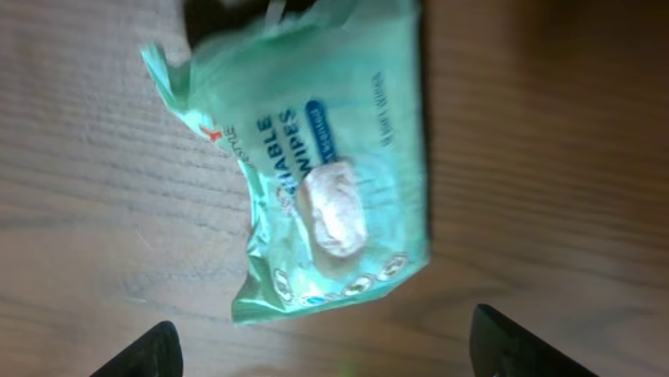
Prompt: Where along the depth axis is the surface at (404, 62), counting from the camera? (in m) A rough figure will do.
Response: 0.12

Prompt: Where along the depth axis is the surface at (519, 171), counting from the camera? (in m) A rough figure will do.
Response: 0.16

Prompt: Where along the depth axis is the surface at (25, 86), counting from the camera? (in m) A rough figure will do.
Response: 0.13

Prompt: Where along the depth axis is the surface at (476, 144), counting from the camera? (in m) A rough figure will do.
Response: 0.15

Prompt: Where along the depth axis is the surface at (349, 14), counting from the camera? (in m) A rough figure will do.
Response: 0.11

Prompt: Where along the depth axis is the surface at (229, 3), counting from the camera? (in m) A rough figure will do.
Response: 0.12

